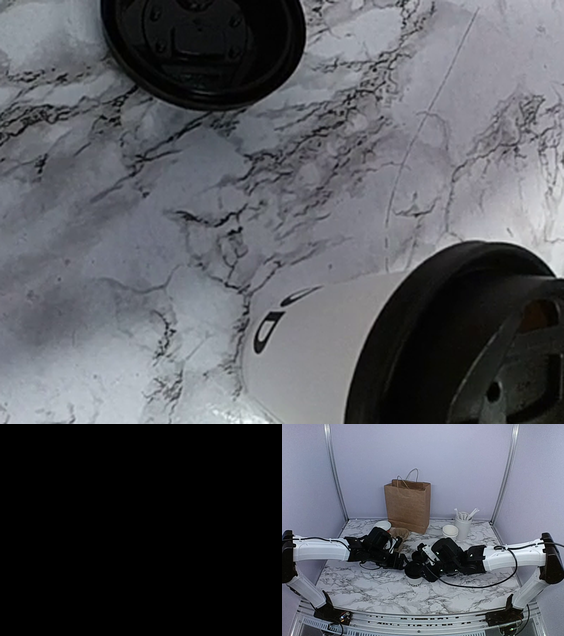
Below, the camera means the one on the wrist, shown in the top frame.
Operator: depth from camera for point (544, 183)
Options: 0.531 m | 0.304 m
Robot: 0.304 m
Operator: Give me the range from the camera to the spare black lid located at (205, 18).
Options: 0.417 m | 0.841 m | 0.207 m
Robot: 0.207 m
Operator: How far into the scene is point (245, 312), counting from the camera?
Options: 0.199 m | 0.301 m
Robot: 0.199 m
Operator: Find the depth of point (536, 319).
Options: 0.016 m | 0.053 m | 0.029 m | 0.097 m
Robot: 0.097 m
Operator: Verify: point (462, 80) has smaller depth from the camera than point (316, 273).
Options: Yes | No
Robot: No
